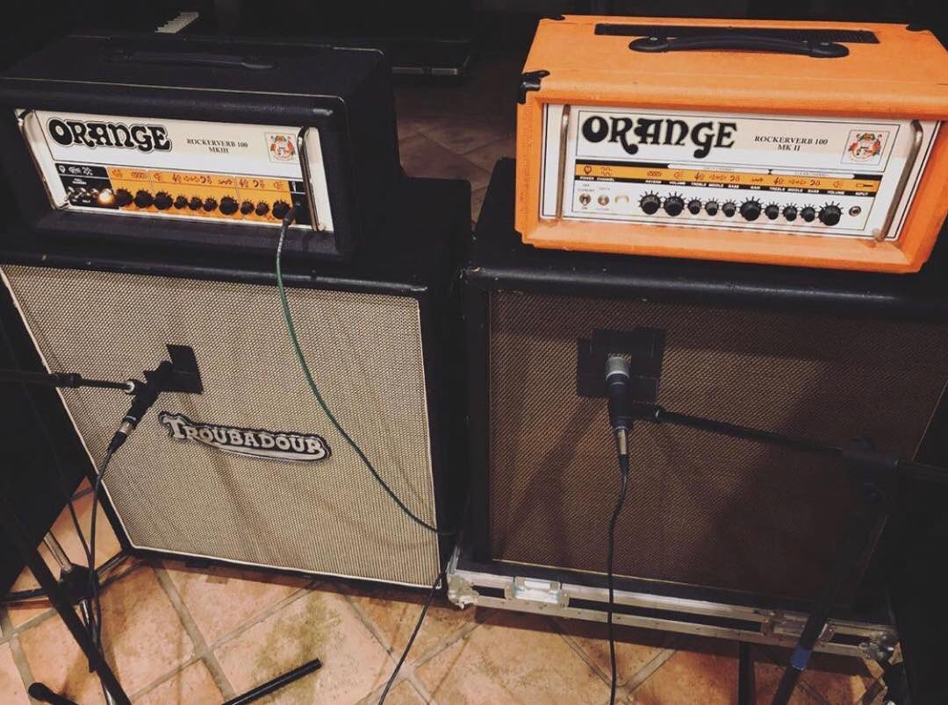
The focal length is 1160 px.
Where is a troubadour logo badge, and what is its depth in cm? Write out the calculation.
Location: (247, 439)
Opposite edges: (158, 419), (331, 453)
Span in pixels = √((331 - 158)² + (453 - 419)²) = 176 px
Real span ≈ 27.0 cm
Depth = focal length × real span / span in pixels = 1160 × 27.0 / 176 = 178.0 cm
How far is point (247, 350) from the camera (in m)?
1.673
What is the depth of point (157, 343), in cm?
169.4
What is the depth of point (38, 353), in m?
1.754
